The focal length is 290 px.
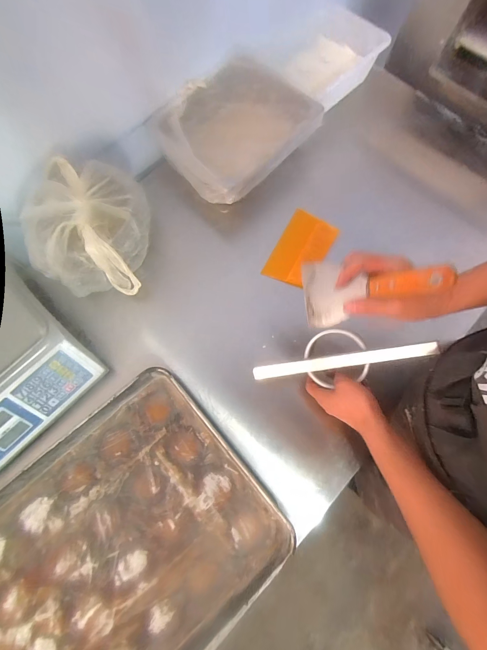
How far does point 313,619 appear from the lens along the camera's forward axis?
1161 millimetres

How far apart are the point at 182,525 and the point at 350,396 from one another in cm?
37.9

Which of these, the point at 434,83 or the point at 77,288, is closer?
the point at 77,288

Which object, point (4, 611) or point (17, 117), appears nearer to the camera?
point (4, 611)

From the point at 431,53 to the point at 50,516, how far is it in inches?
56.26

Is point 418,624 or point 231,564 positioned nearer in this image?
point 231,564

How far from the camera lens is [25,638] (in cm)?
47.8

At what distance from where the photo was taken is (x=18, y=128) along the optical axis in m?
0.678

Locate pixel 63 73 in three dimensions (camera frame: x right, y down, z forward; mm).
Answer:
(-380, -531, 612)

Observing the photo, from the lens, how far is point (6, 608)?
48.9 cm

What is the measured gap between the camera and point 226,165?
61.1 centimetres

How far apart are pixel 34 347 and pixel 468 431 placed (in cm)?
63.8

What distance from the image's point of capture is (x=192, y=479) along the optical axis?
0.541 metres

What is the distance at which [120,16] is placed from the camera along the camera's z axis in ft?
1.767

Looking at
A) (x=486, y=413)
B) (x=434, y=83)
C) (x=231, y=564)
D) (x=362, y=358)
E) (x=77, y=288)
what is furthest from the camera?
(x=434, y=83)

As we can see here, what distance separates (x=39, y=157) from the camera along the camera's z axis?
2.428ft

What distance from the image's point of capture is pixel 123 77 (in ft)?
2.171

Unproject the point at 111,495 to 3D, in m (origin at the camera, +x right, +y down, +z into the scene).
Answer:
(-0.242, 0.314, 0.531)

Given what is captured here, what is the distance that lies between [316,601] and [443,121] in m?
1.761

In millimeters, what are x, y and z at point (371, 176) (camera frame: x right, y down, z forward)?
(368, -427, 832)

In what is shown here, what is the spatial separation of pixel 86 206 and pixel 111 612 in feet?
2.317

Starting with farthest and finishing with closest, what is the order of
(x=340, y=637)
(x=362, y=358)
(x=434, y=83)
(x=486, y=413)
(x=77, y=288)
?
(x=340, y=637) → (x=434, y=83) → (x=77, y=288) → (x=362, y=358) → (x=486, y=413)

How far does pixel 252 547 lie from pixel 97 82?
1.013 m
